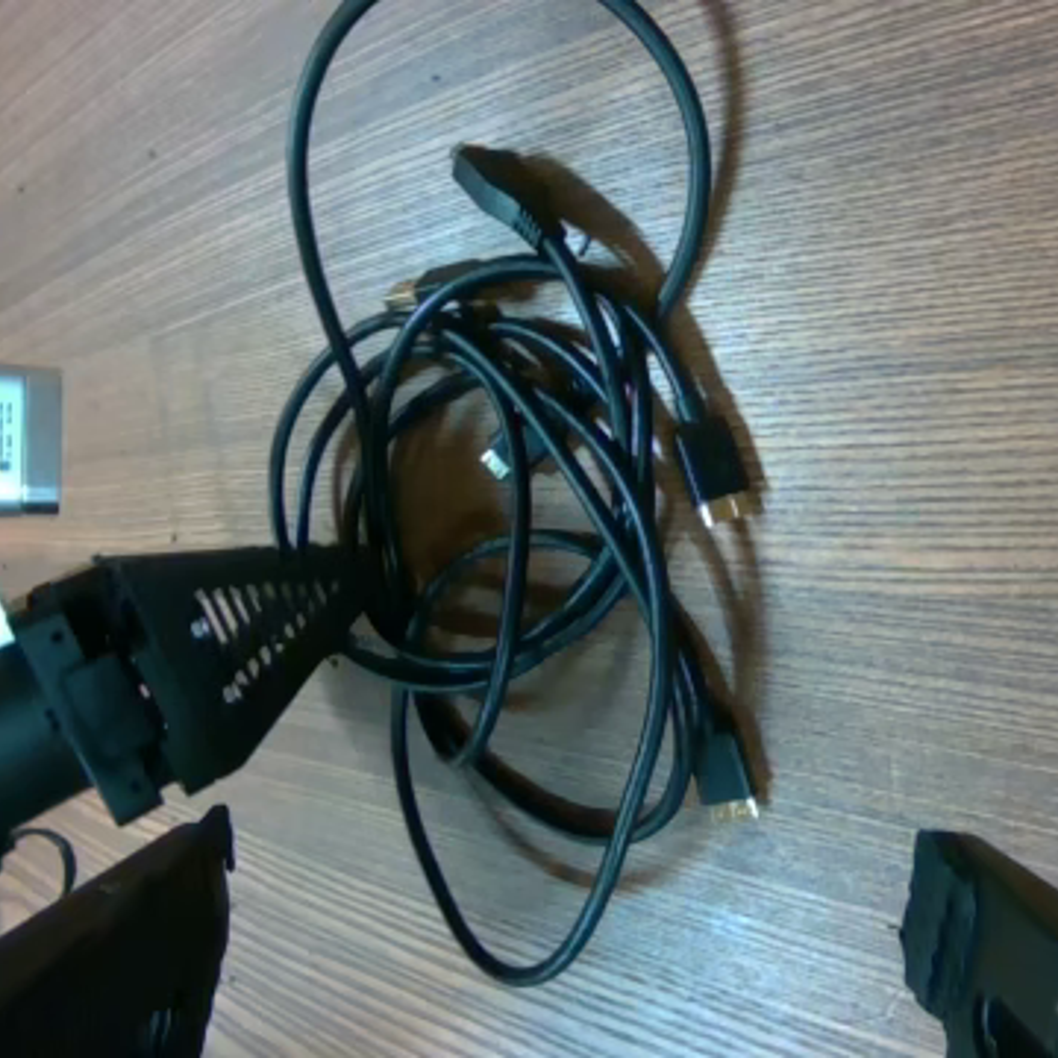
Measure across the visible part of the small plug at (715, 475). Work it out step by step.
Physical size ≈ 2.6 cm
Endpoints: (698, 422), (729, 517)
Size in pixels = sqrt((729 - 698)^2 + (517 - 422)^2) = 100 px
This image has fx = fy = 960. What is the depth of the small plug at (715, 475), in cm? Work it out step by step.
Distance = focal length * physical size / size in pixels = 960 * 2.6 / 100 = 25.0 cm
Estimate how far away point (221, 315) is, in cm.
38.3
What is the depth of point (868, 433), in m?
0.23
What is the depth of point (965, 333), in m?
0.21
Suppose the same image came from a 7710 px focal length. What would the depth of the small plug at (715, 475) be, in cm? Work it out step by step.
Distance = focal length * physical size / size in pixels = 7710 * 2.6 / 100 = 200.5 cm
